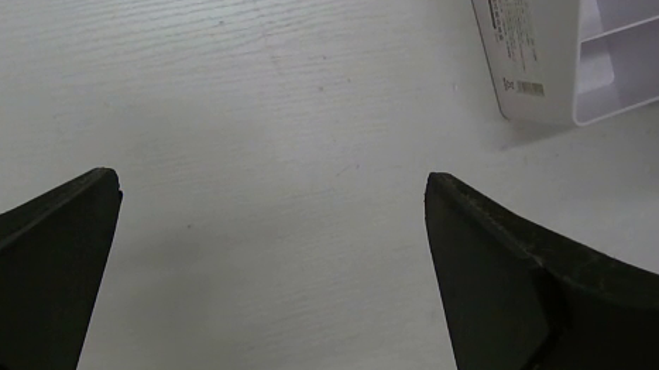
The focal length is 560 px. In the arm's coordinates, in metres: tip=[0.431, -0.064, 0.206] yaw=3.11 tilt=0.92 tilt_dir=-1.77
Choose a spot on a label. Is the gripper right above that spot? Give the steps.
Label: pixel (511, 7)
Spot straight below the gripper: (214, 154)
Offset right in the image ≈ 0.165 m
Offset up in the image ≈ 0.086 m
Image right, in the arm's axes = (cos(yaw), sin(yaw)) = (cos(3.11), sin(3.11)) = (-1.000, 0.032)
Image up, in the arm's axes = (-sin(yaw), cos(yaw)) = (-0.032, -1.000)
Move = offset right × image right + offset up × image up = 0.165 × (-1.000, 0.032) + 0.086 × (-0.032, -1.000) = (-0.168, -0.081) m
Goal = tip + move = (0.431, -0.064) + (-0.168, -0.081) = (0.263, -0.145) m
Distance to move = √((-0.168)² + (-0.081)²) = 0.187 m
Lined up (within 0.02 m)? 0.187 ≥ 0.02, so no
